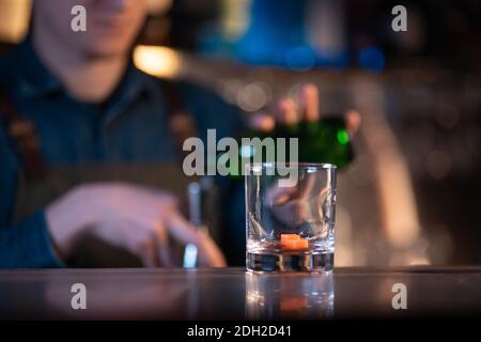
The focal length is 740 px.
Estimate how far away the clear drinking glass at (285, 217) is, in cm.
72.4
